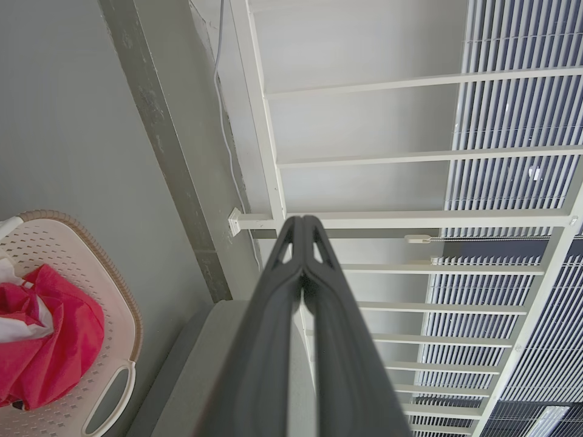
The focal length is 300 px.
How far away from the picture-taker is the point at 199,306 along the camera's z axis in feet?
3.03

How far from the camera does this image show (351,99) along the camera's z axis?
94.6 cm

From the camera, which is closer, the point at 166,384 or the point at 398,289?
the point at 166,384

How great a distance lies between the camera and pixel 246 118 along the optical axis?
101.2cm

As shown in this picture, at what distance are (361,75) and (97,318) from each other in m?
0.91

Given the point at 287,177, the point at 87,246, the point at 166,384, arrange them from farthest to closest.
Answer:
the point at 287,177 > the point at 166,384 > the point at 87,246

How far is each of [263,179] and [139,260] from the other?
0.58 m

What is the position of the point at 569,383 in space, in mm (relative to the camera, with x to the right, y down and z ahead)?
(1299, 776, 1340)

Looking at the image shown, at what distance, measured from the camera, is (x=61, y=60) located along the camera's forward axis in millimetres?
486

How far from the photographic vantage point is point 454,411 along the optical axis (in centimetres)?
131.1

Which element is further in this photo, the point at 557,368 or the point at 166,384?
the point at 557,368

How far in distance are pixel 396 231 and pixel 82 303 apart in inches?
38.10

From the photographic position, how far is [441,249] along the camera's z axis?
1.08 metres

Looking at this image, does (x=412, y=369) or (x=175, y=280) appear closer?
(x=175, y=280)

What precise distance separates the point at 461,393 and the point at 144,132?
1556 mm

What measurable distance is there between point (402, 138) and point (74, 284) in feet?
3.19

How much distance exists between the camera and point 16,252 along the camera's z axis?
400mm

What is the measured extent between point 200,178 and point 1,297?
492 mm

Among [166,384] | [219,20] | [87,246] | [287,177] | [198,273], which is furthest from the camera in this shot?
[287,177]

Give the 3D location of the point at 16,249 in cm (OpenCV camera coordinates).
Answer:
(-37.7, 4.3, 39.5)

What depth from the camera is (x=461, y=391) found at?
50.56 inches

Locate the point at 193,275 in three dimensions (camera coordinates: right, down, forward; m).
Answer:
(-0.294, 0.170, 0.898)

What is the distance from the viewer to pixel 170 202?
2.575ft
